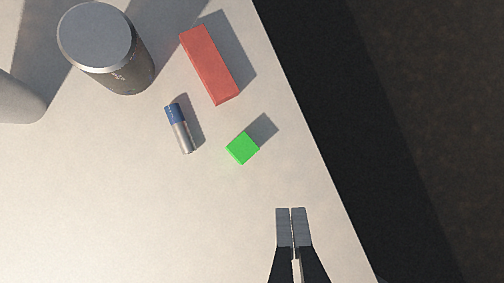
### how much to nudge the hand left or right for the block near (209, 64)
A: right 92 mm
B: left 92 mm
B: left 92 mm

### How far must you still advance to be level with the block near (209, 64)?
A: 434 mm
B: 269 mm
B: 269 mm

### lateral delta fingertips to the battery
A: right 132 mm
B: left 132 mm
B: left 132 mm

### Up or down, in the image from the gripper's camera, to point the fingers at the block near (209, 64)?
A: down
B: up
B: up

